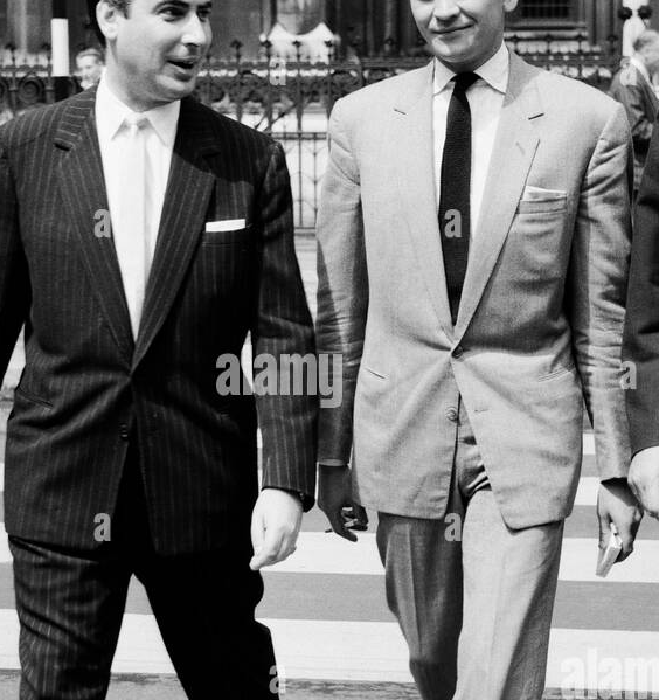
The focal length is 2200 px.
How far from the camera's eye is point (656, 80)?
40.7 ft

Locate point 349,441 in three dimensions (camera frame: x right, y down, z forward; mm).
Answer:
(41, 182, 4409)

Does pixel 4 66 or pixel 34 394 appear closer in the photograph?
pixel 34 394

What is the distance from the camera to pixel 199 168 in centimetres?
421

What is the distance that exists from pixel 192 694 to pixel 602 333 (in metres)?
1.10

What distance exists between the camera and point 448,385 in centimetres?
419

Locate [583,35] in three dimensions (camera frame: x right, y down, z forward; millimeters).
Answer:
(2981, -3686, 26119)

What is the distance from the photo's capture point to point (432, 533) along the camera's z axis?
4.21 m

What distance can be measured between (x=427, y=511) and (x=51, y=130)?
3.33 ft

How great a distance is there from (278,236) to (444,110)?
0.40 metres

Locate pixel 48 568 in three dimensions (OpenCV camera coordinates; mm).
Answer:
(-525, 408, 4094)

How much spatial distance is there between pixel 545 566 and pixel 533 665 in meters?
0.19

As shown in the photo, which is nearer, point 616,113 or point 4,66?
point 616,113

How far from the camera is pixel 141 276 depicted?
164 inches

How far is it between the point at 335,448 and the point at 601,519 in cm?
55

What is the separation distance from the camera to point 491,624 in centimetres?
402

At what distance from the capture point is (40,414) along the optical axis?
4159mm

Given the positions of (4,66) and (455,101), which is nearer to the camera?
(455,101)

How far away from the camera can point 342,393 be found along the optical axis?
172 inches

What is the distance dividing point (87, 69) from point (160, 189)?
14911 millimetres

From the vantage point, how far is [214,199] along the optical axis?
4.22 meters
